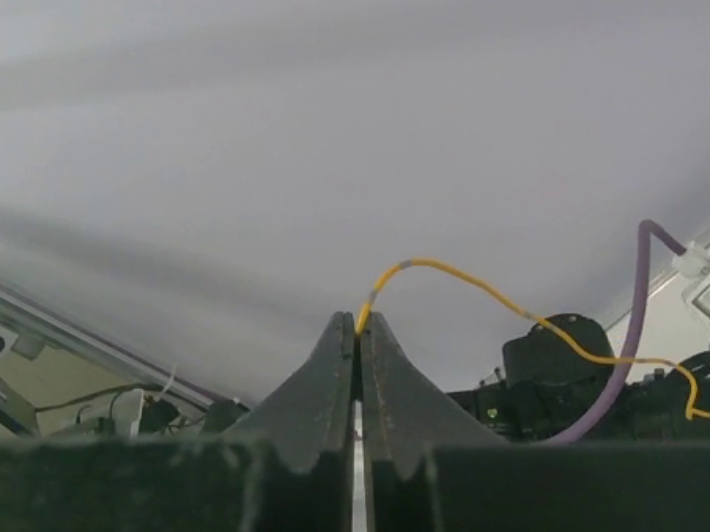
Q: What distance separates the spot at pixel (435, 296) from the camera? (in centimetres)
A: 81.7
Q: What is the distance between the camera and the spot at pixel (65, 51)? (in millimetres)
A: 611
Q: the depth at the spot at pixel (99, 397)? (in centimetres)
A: 81.5
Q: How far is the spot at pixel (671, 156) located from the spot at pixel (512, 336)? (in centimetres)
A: 31.4
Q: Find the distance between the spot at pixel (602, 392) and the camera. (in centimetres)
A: 38.9
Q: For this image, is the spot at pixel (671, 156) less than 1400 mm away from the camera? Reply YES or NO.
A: YES
